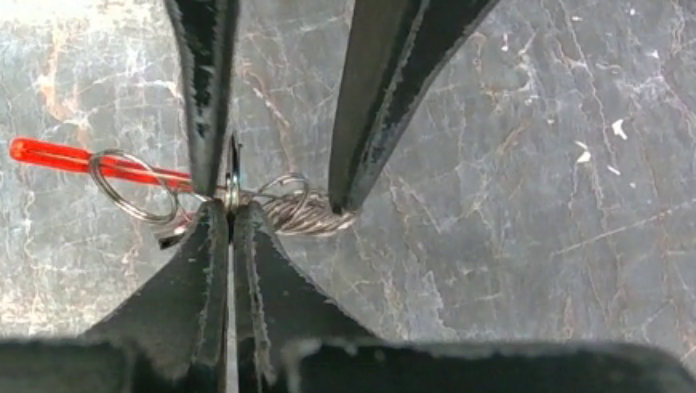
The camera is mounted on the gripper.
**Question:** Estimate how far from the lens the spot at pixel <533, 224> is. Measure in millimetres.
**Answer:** 387 mm.

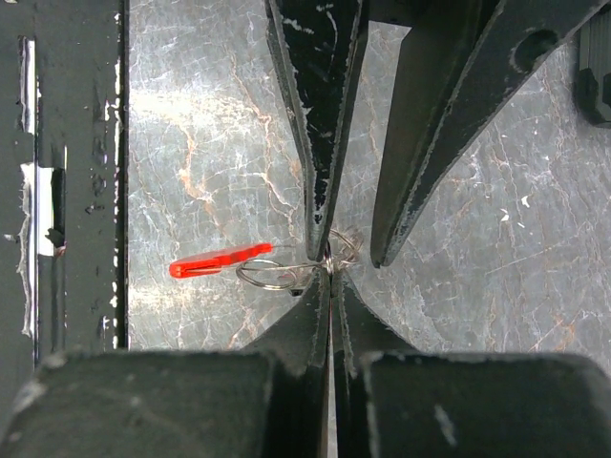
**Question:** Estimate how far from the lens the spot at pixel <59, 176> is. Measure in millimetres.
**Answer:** 338 mm.

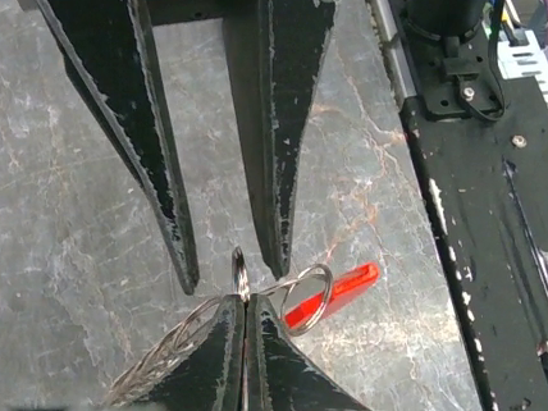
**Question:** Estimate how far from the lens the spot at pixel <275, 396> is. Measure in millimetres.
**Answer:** 81 mm.

